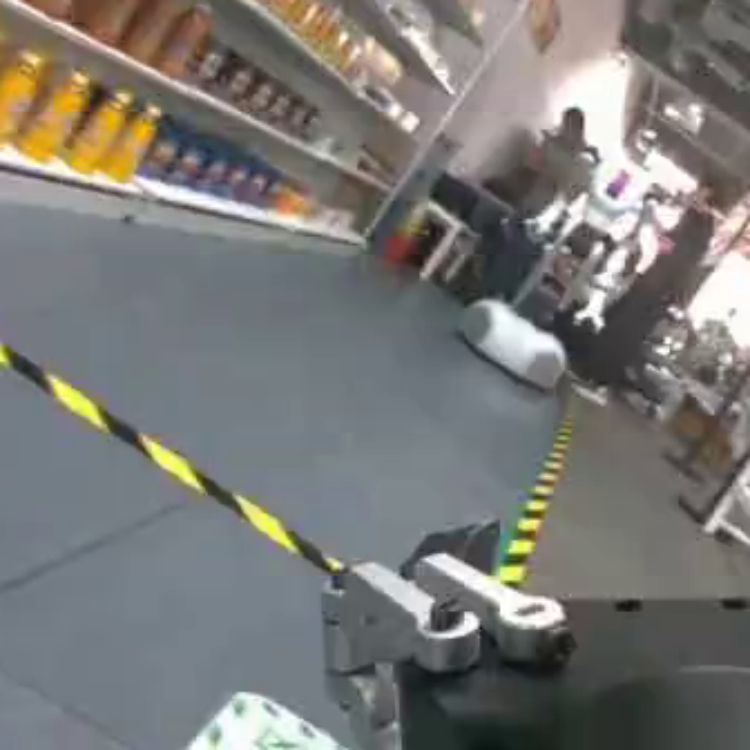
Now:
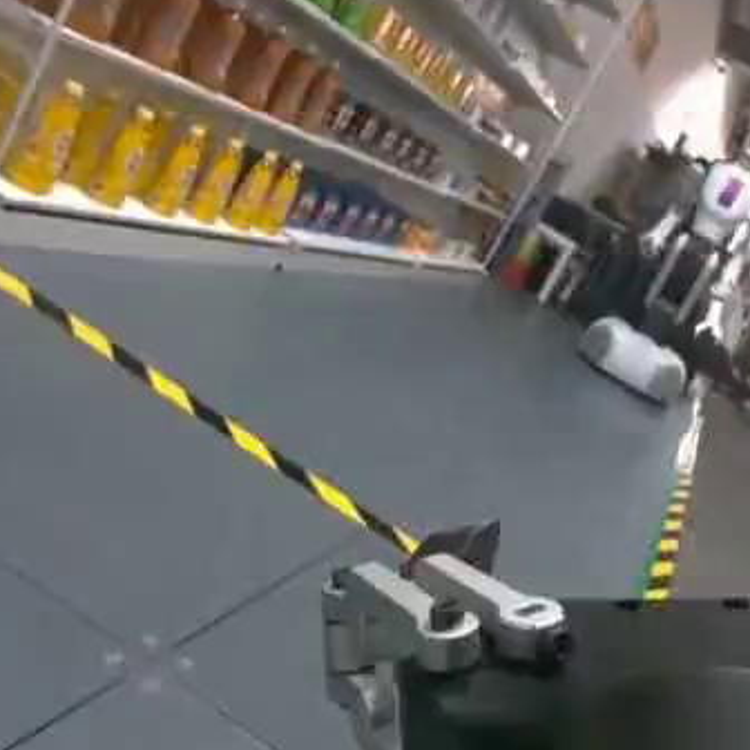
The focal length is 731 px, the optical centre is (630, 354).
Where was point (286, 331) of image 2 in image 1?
[129, 287]
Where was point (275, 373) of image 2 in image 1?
[111, 330]
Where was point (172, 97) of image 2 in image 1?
[3, 18]
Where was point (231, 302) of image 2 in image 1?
[65, 251]
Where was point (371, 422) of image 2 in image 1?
[219, 388]
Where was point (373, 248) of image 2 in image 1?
[240, 209]
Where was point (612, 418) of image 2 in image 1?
[485, 400]
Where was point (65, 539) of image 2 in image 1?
out of view
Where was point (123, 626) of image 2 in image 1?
out of view
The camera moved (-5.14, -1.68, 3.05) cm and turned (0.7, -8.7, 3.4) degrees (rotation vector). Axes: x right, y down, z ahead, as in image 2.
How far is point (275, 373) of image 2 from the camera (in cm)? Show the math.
In image 1: (111, 330)
Lens distortion: too large to triangulate
Estimated depth ≈ 167.0 cm
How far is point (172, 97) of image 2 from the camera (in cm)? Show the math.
In image 1: (3, 18)
Lens distortion: too large to triangulate
Estimated depth ≈ 191.5 cm
